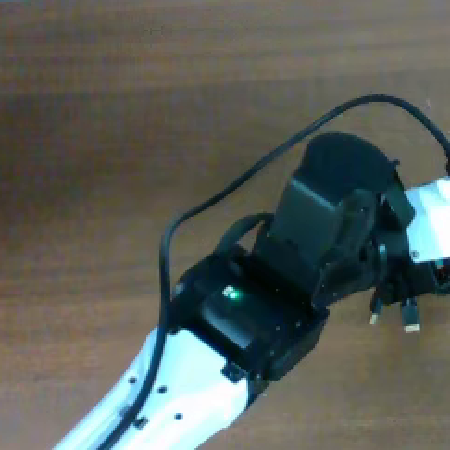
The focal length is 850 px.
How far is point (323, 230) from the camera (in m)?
0.495
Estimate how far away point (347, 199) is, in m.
0.491
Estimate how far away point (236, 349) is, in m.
0.485
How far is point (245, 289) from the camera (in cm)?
50.8
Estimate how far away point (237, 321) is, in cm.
49.5
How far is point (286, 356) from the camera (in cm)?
50.1
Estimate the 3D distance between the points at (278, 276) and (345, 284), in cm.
5.5
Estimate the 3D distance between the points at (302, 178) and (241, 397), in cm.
13.1
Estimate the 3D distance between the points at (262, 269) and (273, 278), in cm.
0.9
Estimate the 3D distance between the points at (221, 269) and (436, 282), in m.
0.171
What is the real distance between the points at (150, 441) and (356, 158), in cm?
20.5
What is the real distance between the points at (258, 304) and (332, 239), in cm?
6.0
